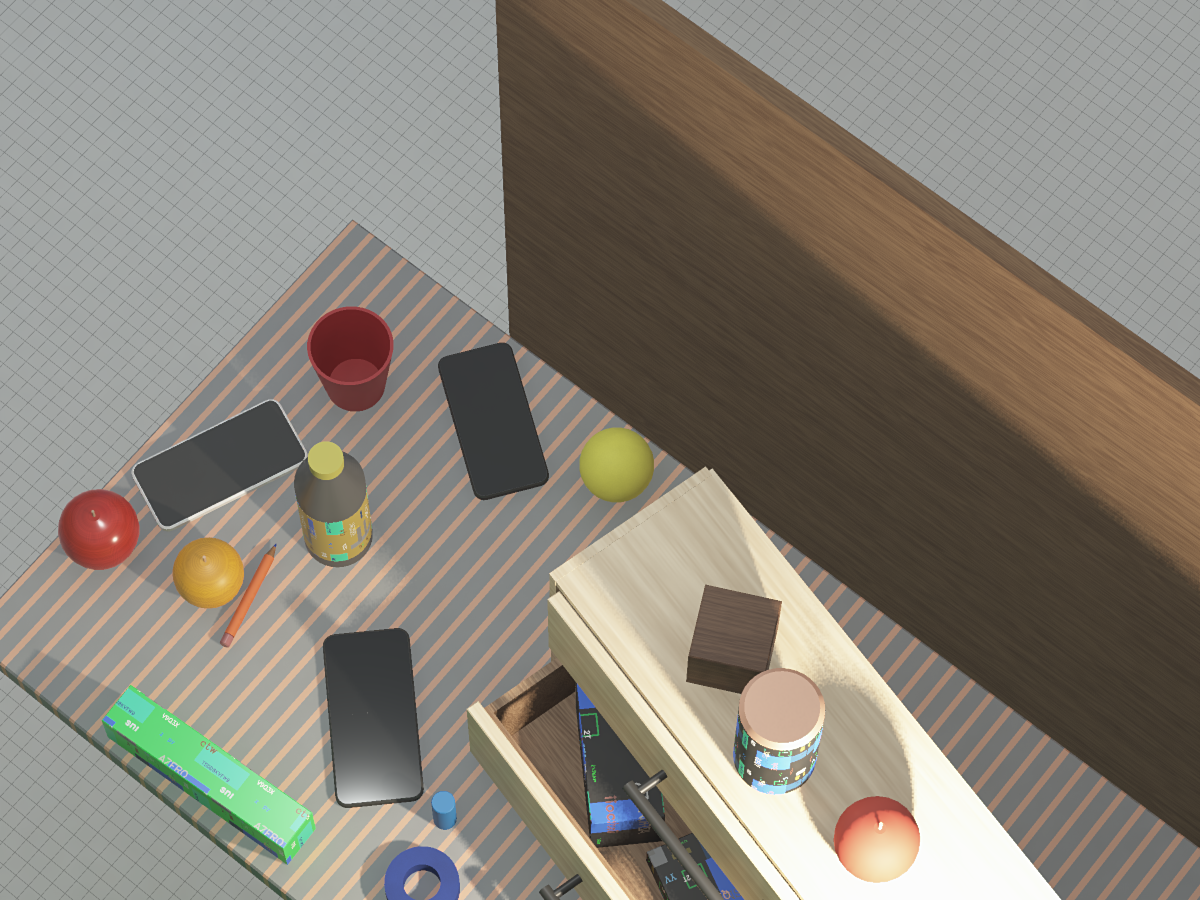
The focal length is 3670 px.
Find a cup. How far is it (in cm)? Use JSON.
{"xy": [351, 356], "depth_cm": 332.2}
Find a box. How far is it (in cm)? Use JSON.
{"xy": [209, 774], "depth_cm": 312.7}
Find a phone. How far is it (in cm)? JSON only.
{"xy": [372, 718], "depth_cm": 318.9}
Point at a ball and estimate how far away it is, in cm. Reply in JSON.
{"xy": [616, 464], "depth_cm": 322.2}
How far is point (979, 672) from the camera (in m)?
3.87
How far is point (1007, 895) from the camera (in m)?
2.87
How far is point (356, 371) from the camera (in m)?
3.32
